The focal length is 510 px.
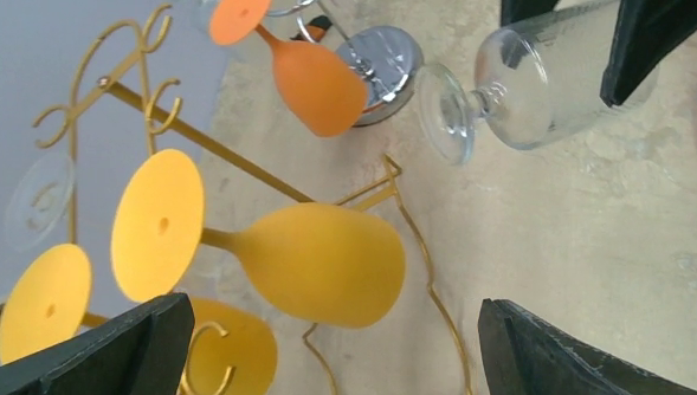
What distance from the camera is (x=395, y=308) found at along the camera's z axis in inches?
21.37

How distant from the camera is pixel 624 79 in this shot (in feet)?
0.797

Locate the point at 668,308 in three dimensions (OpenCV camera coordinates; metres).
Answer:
(0.271, 0.094, 0.416)

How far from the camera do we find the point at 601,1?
257mm

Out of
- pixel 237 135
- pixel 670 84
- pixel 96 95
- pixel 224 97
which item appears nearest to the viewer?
pixel 96 95

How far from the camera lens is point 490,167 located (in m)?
0.554

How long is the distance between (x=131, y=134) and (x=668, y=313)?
0.679 metres

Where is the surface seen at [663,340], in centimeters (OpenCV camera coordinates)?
(26.3, 11.9, 40.8)

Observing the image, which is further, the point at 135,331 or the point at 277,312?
the point at 277,312

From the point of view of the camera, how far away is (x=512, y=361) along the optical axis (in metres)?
0.116

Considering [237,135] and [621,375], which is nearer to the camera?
[621,375]

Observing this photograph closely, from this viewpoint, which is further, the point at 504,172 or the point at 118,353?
the point at 504,172

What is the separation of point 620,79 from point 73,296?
0.303m

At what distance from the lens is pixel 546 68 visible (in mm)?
244

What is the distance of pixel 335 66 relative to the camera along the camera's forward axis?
0.545m

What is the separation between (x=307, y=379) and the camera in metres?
0.563

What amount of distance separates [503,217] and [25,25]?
0.596 metres

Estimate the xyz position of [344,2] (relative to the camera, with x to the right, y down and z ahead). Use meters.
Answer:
(-0.005, -0.294, 0.790)

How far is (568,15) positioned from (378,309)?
20.4 cm

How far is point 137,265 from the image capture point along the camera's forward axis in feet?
0.821

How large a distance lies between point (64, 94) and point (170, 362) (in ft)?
2.065

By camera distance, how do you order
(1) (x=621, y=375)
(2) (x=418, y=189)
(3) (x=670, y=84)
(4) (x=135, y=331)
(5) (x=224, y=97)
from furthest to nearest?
(5) (x=224, y=97), (2) (x=418, y=189), (3) (x=670, y=84), (4) (x=135, y=331), (1) (x=621, y=375)

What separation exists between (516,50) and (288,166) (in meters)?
0.493
